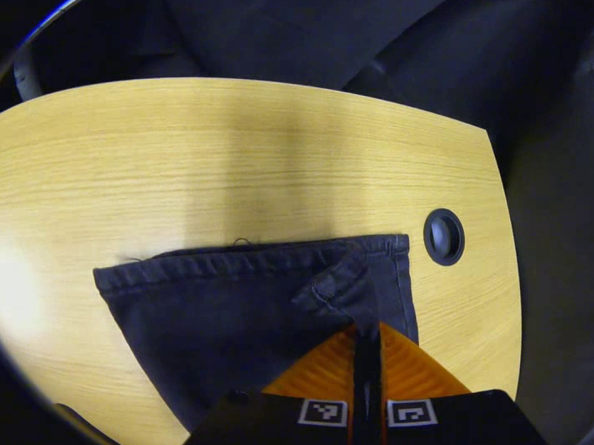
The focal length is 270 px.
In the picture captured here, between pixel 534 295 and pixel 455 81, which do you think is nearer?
pixel 534 295

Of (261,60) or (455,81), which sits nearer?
(455,81)

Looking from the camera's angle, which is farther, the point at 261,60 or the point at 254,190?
the point at 261,60

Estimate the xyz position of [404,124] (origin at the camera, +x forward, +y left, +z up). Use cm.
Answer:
(23.7, -10.2, 11.3)

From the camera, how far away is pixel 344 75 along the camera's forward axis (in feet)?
1.435

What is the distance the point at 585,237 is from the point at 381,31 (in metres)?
0.437

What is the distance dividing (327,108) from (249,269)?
161mm

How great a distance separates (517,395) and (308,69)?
0.746m

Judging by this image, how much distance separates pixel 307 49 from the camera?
41.2 cm

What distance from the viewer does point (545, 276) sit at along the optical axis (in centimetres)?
19.3

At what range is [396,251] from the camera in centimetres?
19.7

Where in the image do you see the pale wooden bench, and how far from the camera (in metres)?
[173,164], 0.170 metres

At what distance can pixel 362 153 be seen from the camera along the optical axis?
215mm

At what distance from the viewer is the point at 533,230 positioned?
208 mm

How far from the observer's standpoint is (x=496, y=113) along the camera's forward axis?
0.774 ft

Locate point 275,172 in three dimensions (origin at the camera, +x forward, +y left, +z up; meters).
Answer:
(0.191, 0.016, 0.040)

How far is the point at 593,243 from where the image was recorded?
0.136 metres

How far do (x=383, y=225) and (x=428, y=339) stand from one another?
5.06 inches
